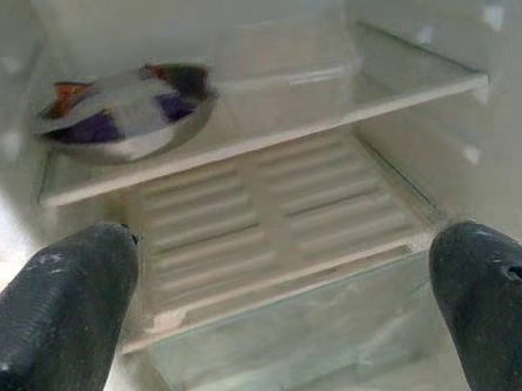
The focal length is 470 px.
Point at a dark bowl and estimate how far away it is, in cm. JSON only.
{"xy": [123, 109], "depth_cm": 39.5}
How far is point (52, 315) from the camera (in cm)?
6.3
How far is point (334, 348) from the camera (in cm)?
59.3
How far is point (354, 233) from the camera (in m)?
0.510
